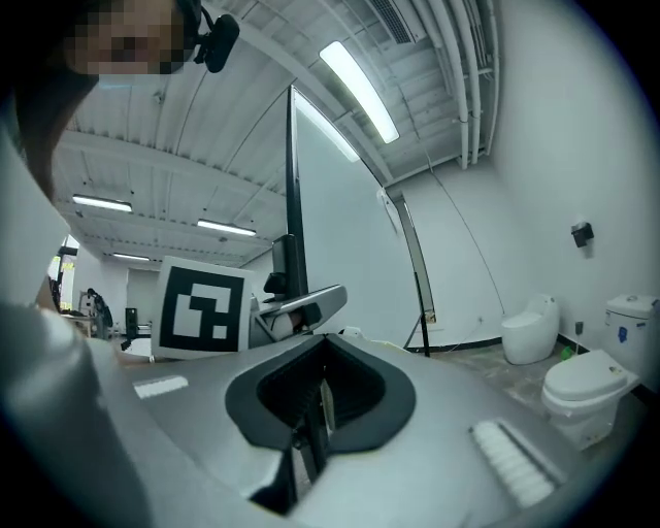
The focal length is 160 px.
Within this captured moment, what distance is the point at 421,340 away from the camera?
1853 millimetres

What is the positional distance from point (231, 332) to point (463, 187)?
8.879 feet

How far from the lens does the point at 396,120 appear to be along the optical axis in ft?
4.388

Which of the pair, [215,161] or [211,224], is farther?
[211,224]

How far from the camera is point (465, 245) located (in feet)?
5.373

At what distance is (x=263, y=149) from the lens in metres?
1.534

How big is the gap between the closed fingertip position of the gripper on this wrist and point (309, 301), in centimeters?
4.7

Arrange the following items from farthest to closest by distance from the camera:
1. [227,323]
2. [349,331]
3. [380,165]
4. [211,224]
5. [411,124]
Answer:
[211,224] > [380,165] > [411,124] > [349,331] > [227,323]

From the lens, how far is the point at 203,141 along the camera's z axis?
47.01 inches

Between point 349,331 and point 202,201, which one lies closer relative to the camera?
point 349,331

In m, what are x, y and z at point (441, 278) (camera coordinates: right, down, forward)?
(1.514, 0.269, 1.814)

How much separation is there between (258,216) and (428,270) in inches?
122.91

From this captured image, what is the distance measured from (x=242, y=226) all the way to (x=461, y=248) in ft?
12.983

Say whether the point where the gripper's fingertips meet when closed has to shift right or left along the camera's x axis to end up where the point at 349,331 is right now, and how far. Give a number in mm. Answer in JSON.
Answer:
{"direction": "right", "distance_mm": 33}

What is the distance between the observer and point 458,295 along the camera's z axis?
1.645 metres

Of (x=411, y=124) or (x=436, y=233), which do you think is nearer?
(x=411, y=124)

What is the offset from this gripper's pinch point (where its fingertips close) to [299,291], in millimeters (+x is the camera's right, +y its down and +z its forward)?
(-27, -15, 72)

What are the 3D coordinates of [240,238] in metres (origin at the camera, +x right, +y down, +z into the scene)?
(-2.082, -0.479, 3.399)

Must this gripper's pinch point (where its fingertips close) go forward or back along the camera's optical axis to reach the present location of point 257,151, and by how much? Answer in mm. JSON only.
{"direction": "forward", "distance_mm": 1435}

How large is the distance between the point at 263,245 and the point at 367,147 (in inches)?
134.57

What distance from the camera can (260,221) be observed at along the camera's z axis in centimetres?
311.2

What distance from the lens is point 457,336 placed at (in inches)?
61.34

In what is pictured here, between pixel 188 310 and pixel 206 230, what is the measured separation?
3.872 metres

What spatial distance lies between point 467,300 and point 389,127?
2.188m

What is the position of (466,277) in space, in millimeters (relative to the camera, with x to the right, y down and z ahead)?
(1756, 243, 1600)

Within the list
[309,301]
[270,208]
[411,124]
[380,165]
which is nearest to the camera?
[309,301]

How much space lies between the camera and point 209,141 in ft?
4.018
